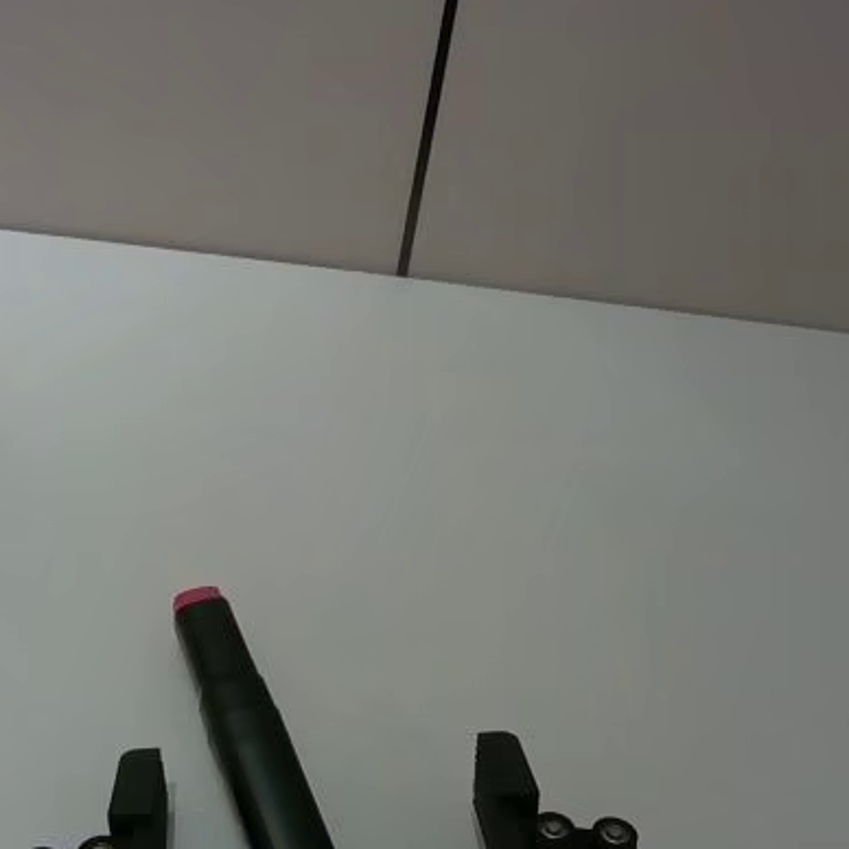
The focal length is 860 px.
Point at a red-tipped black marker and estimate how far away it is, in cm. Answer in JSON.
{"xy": [233, 692], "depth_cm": 18.6}
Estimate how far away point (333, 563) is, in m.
0.25
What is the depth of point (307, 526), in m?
0.26
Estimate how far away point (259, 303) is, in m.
0.34
